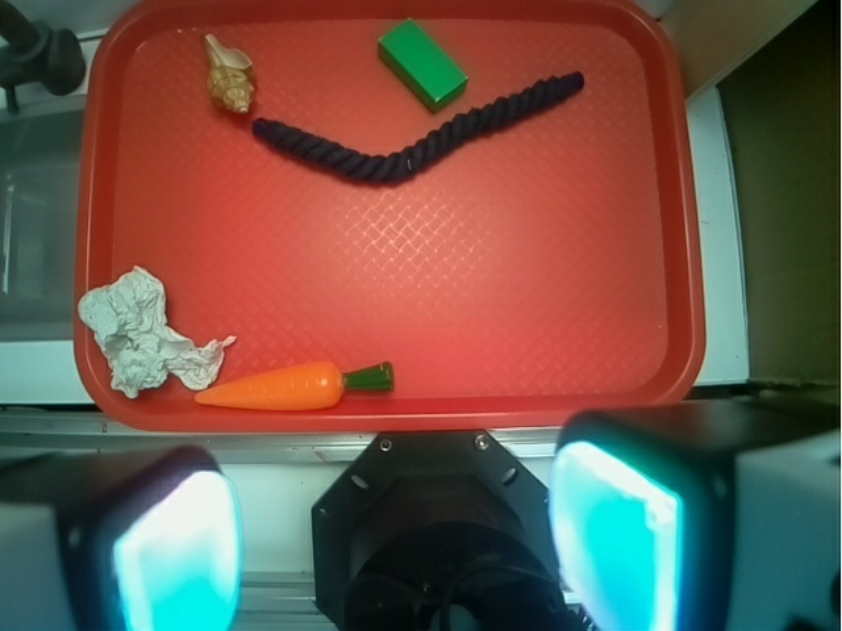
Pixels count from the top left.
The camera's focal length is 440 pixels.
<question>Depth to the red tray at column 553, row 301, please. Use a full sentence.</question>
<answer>The depth of the red tray at column 553, row 301 is 28.6cm.</answer>
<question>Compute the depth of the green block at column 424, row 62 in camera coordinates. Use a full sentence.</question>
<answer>From the lens, the green block at column 424, row 62 is about 27.8cm away.</answer>
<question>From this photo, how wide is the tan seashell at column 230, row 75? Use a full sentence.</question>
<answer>The breadth of the tan seashell at column 230, row 75 is about 2.7cm.</answer>
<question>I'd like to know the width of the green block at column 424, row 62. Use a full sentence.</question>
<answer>The breadth of the green block at column 424, row 62 is about 3.4cm.</answer>
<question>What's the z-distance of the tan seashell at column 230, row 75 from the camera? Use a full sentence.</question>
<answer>Looking through the camera, the tan seashell at column 230, row 75 is about 25.8cm away.</answer>
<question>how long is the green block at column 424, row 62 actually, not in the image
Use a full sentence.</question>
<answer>The actual length of the green block at column 424, row 62 is close to 6.3cm.</answer>
